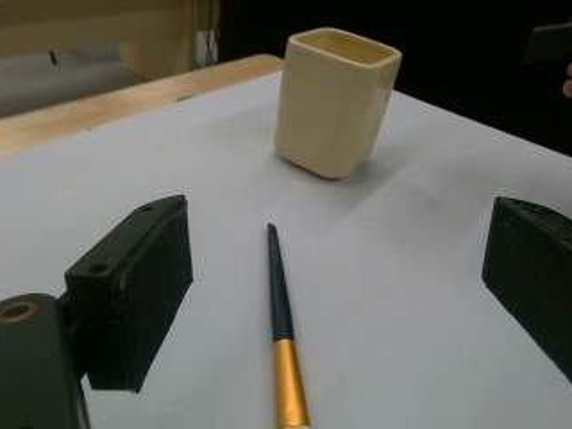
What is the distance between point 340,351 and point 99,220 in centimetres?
19.1

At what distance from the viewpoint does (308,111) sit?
329 mm

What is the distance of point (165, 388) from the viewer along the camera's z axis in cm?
19.7

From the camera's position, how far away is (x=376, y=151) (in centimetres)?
41.8

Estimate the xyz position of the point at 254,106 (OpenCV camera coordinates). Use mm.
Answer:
(-36, -128, 460)

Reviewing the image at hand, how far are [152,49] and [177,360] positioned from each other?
6.679ft

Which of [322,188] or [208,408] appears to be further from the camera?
[322,188]

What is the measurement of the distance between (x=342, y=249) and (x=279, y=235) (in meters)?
0.049

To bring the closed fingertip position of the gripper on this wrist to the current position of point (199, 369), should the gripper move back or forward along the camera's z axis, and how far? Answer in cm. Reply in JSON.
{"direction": "forward", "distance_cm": 9.7}

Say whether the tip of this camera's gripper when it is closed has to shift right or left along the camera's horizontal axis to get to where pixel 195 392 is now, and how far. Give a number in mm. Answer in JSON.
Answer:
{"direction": "left", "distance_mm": 59}

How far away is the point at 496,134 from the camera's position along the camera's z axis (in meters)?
0.495

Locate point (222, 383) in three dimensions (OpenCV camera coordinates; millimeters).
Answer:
(-33, 88, 203)

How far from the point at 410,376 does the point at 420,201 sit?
183 millimetres

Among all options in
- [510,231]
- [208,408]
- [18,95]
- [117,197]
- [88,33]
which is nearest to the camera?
[510,231]

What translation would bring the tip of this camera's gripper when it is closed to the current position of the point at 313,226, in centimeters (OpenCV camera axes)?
(0.9, 0.7, 19.9)

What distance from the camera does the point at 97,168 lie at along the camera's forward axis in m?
0.328

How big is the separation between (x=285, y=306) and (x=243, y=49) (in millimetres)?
1257

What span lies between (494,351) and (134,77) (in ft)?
7.179

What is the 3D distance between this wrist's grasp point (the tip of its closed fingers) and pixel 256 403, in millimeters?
131

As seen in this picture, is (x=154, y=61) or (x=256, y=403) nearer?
(x=256, y=403)

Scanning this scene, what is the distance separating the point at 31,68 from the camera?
1.968m

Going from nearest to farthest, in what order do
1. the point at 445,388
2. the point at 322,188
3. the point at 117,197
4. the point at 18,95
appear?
the point at 445,388 < the point at 117,197 < the point at 322,188 < the point at 18,95

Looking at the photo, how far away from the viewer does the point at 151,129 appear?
0.389m

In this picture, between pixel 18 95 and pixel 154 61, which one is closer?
pixel 18 95

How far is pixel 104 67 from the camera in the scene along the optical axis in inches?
82.74

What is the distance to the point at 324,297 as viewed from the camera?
0.842ft

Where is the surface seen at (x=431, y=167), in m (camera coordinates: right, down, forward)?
(0.156, -0.051, 0.410)
